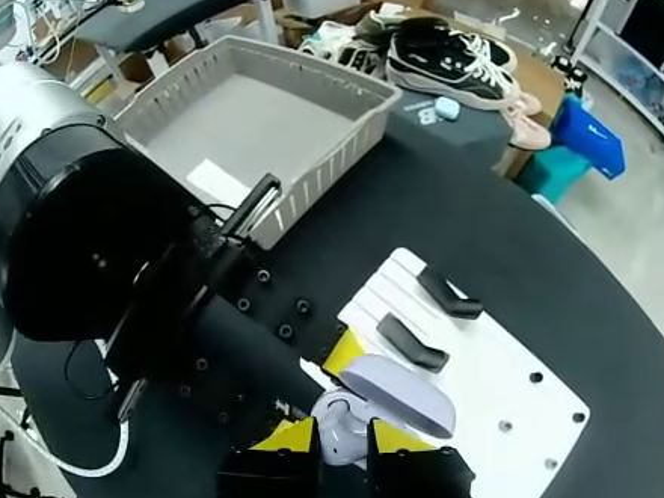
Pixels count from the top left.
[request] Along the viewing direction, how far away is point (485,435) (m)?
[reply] Approximately 0.241 metres
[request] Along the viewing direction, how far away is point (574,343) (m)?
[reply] Approximately 0.277 metres
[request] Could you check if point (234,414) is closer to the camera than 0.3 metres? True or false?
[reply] True
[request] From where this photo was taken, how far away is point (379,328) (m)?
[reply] Approximately 0.271 metres
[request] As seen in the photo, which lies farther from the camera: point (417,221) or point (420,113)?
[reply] Point (420,113)
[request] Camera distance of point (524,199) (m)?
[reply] Approximately 0.359 metres
